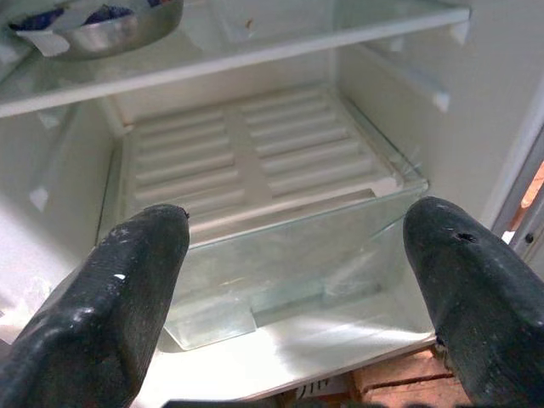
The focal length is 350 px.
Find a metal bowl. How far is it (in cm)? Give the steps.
Pixel: (112, 37)
Endpoints: (38, 48), (180, 20)
Span in the image = sqrt((180 - 38)^2 + (48 - 20)^2) = 145 px
True span ≈ 11.0 cm
Distance = focal length * true span / span in the image = 350 * 11.0 / 145 = 26.6 cm
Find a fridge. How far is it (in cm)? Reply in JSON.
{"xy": [295, 122], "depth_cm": 45.4}
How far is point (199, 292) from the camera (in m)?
0.409
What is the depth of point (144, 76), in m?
0.245
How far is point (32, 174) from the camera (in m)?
0.285
